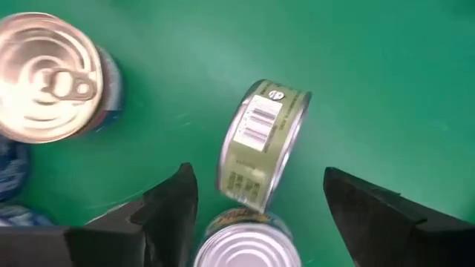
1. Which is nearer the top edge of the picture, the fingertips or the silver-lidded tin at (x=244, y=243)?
The fingertips are closer to the top edge than the silver-lidded tin at (x=244, y=243).
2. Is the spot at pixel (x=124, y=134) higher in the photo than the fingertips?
Yes.
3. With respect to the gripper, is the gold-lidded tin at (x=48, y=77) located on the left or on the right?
Left, as far as I can tell.
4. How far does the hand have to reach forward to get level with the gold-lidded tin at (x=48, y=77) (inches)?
I'd say 2.5 in.
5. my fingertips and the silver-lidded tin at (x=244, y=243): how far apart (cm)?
It measures 7.9 cm.
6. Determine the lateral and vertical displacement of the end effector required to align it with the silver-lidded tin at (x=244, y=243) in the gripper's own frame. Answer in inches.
The gripper should go 0.3 in left and 2.8 in down.
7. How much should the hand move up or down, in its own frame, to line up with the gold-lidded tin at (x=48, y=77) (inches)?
In the gripper's frame, the vertical correction needed to align with the gold-lidded tin at (x=48, y=77) is 1.4 in up.
